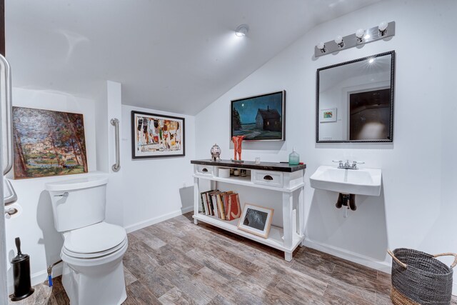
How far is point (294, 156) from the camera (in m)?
2.074
